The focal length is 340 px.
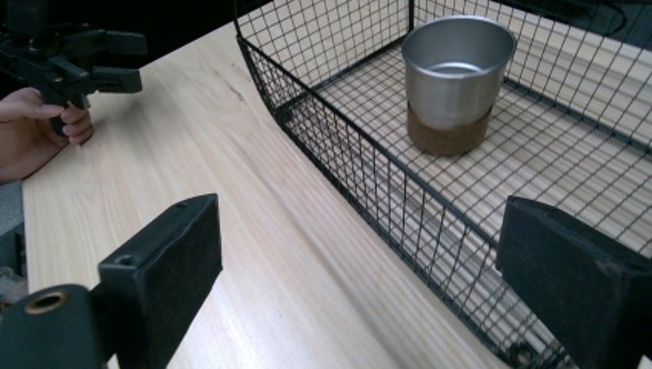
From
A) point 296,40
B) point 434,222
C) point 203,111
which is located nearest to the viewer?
point 434,222

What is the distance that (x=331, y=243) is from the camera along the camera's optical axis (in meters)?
0.267

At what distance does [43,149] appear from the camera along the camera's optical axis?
391 mm

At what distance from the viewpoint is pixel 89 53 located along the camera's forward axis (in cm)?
37.9

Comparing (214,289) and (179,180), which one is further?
(179,180)

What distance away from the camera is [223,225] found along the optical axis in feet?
0.975

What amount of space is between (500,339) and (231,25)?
54.4 centimetres

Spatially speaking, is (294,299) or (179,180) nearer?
(294,299)

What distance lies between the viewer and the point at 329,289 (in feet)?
0.801

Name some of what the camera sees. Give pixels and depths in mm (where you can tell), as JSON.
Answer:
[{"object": "brushed silver metal cup", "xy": [457, 80], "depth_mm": 222}, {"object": "black wire-mesh basket", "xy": [339, 154]}]

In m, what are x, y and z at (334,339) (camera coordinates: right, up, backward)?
(0.006, -0.104, -0.224)

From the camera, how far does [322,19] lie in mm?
487

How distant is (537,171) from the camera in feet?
0.881

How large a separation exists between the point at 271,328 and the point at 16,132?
35.5 centimetres

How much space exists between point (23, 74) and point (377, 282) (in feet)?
1.240

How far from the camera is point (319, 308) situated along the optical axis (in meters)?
0.238

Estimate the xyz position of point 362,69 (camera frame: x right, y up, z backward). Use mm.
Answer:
(43, 133, -390)
